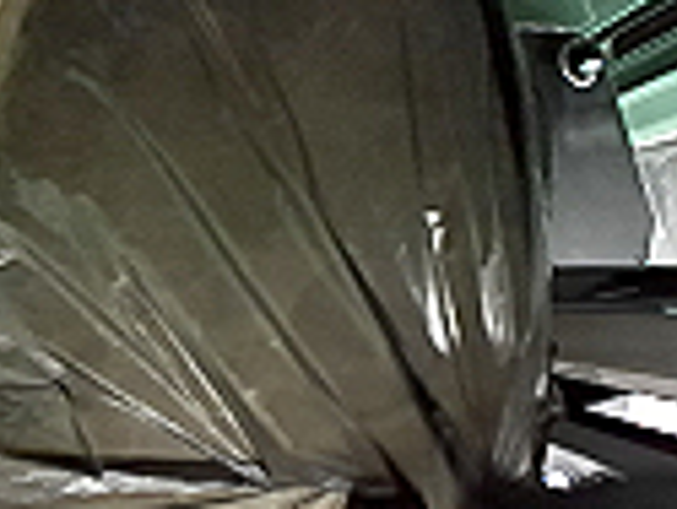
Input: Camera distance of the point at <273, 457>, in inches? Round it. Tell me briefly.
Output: The point at <273, 457> sits 6 inches from the camera.
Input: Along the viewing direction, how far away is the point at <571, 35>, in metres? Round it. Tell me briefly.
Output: From where the picture was taken, the point at <571, 35> is about 0.62 metres away.
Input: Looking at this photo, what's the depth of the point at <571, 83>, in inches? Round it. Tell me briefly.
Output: The depth of the point at <571, 83> is 24 inches.
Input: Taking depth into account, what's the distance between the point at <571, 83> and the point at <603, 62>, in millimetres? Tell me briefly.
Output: A string stretched from the point at <571, 83> to the point at <603, 62> would measure 56 millimetres.
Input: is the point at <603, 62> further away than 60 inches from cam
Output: No
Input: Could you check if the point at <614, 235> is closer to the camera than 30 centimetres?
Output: No
